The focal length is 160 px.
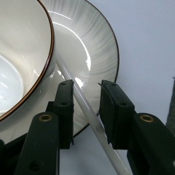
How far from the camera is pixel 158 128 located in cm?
6.7

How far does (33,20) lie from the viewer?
0.388 ft

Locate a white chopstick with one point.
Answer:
(90, 120)

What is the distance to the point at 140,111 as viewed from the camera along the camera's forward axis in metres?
0.163

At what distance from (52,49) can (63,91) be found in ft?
0.085

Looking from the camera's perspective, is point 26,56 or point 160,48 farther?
point 160,48

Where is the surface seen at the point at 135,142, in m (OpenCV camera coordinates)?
(0.021, 0.025, 0.074)

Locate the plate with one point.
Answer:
[94, 55]

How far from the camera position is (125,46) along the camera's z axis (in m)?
0.190

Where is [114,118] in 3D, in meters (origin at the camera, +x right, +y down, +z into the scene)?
(0.013, 0.015, 0.080)

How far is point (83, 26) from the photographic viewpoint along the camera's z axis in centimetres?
17.3

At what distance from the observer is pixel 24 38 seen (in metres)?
0.139

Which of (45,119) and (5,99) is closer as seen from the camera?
(45,119)

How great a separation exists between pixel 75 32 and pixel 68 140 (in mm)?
132

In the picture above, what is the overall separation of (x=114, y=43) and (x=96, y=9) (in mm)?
44

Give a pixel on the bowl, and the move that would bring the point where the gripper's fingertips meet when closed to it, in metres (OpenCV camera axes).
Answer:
(29, 44), offset (-0.051, -0.048, 0.027)

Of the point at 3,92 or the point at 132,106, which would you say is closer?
the point at 132,106

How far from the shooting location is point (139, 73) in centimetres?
17.9

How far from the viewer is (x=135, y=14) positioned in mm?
210

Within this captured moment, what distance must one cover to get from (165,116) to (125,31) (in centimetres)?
10.7
